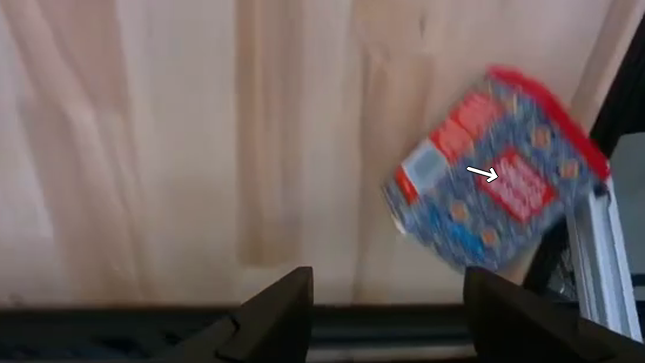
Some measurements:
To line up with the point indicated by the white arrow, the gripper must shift right.
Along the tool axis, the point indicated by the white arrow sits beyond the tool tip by 0.061 m.
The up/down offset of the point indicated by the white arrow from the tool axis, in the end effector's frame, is 0.016 m up.
